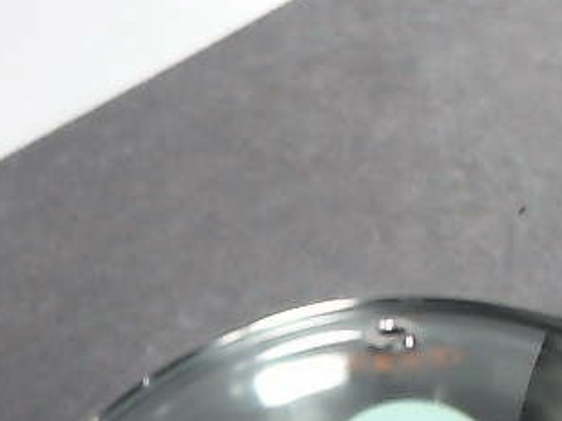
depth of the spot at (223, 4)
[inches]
The spot at (223, 4) sits about 25 in away.
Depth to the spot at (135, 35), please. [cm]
58 cm, roughly.
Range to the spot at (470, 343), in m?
The spot at (470, 343) sits about 0.19 m away.
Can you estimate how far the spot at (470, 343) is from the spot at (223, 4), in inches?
About 19 in apart.
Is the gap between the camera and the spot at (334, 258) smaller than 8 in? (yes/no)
no
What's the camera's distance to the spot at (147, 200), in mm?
Depth: 486 mm.
